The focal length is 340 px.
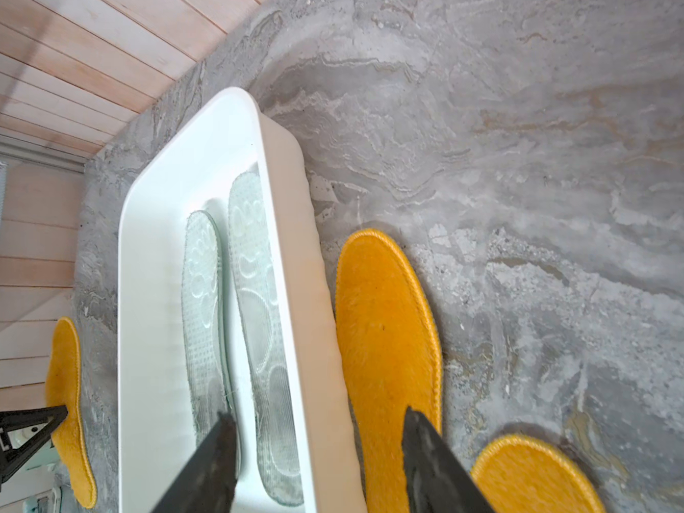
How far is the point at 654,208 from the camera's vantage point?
0.17 metres

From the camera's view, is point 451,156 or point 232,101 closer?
point 451,156

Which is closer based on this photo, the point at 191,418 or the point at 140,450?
the point at 140,450

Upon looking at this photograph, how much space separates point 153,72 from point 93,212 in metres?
0.31

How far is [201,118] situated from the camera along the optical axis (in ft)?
0.95

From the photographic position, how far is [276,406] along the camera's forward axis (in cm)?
28.6

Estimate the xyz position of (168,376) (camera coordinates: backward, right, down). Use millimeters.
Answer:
(-366, -189, 120)

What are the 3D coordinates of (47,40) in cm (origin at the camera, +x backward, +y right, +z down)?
(-45.5, -42.6, -29.2)

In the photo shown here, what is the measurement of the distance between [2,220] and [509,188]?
898 mm

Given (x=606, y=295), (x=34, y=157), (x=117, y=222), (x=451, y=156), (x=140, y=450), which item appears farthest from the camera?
(x=34, y=157)

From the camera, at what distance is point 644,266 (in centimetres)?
16.8

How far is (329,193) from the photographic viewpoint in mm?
287

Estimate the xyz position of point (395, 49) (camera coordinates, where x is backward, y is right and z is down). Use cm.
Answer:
(-25.7, 4.0, -14.9)

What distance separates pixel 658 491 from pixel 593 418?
3.1cm

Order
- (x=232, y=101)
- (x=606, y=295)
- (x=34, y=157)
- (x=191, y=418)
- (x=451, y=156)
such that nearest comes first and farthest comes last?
(x=606, y=295) → (x=451, y=156) → (x=232, y=101) → (x=191, y=418) → (x=34, y=157)

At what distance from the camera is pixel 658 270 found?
0.540 ft

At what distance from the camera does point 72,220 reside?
0.72 meters

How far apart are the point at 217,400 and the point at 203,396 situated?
2.1 cm

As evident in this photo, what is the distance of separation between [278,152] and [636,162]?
0.21m

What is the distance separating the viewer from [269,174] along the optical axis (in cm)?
22.5

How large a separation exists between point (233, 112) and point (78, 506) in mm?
678

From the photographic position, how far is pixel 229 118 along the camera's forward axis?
0.29 meters

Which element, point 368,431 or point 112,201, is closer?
point 368,431
